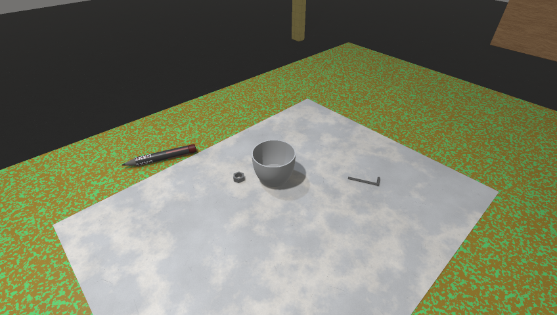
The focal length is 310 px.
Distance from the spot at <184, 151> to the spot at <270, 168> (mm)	142
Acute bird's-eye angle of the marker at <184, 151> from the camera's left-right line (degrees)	22
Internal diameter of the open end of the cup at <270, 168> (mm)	50
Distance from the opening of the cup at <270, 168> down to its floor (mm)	35
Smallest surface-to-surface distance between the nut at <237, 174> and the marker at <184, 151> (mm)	75
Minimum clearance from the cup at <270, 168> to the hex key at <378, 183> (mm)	71
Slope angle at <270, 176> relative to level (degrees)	83
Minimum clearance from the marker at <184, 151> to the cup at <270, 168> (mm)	96
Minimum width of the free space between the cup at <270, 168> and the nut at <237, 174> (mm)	16
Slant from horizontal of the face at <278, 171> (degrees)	88
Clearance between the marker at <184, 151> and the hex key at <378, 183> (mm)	210
